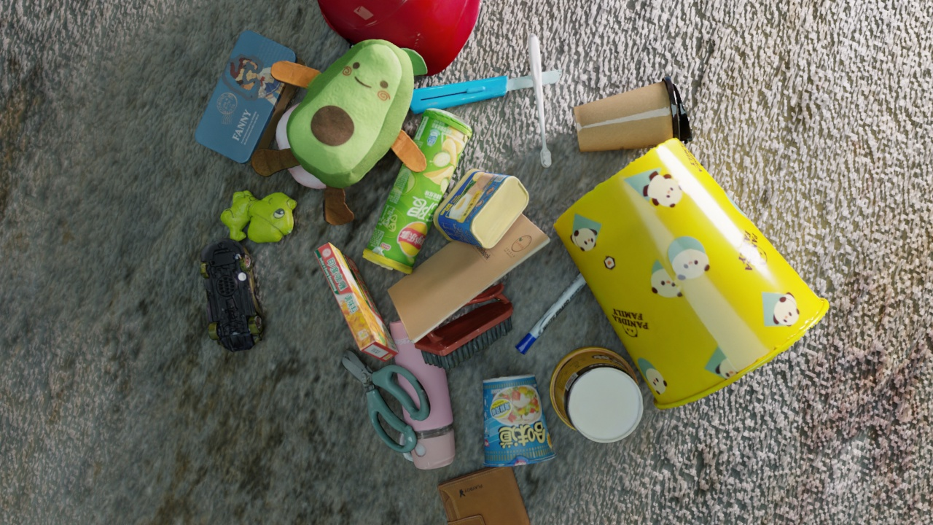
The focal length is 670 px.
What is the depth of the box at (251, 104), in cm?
91.7
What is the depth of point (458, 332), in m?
0.84
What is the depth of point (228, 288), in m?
0.91
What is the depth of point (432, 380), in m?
0.87
